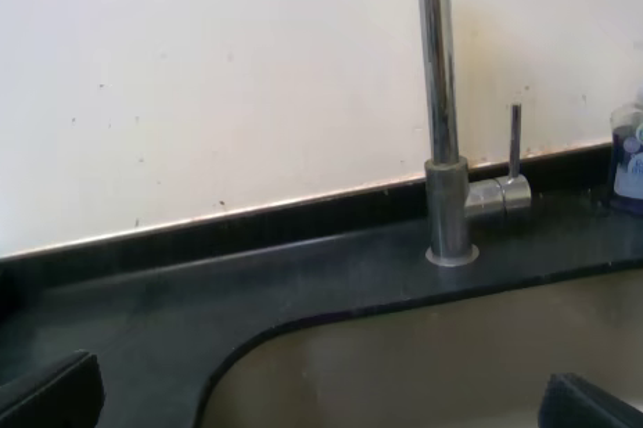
If you want to line up with the faucet at pixel (437, 112), is it a left or a right move? Tell me briefly.
Right, I think.
How far does the hand have to reach forward to get level with the faucet at pixel (437, 112)? Report lengths in centimetres. Answer in a sentence.
The faucet at pixel (437, 112) is 30.3 centimetres ahead.
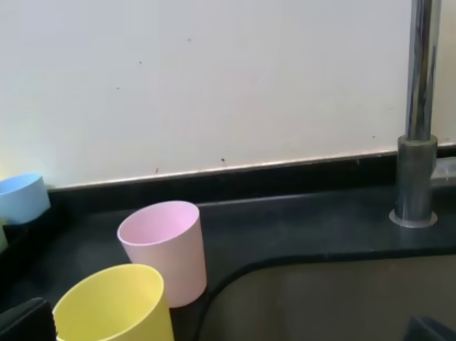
If you want to line up with the pink cup at pixel (163, 251), is it a left or a right move? Tell me briefly.
Left, I think.
How far does the hand have to reach forward to get level with the tap at pixel (418, 121)? Report lengths in centimetres. Answer in a sentence.
The tap at pixel (418, 121) is 28.0 centimetres ahead.
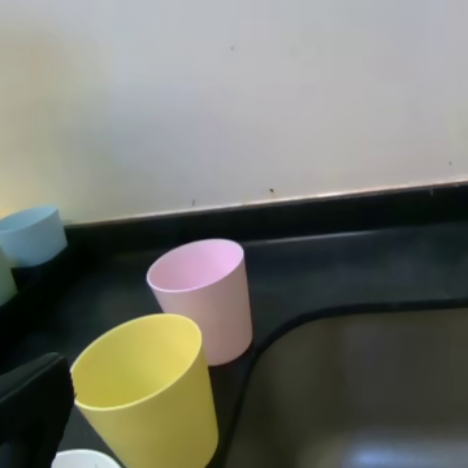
If you want to line up with the pink cup at pixel (204, 298), is it a left or a right move? Tell me briefly.
Left, I think.
How far does the hand have to reach forward to get level with the pink cup at pixel (204, 298)? Report lengths in centimetres. Answer in a sentence.
The pink cup at pixel (204, 298) is 17.4 centimetres ahead.
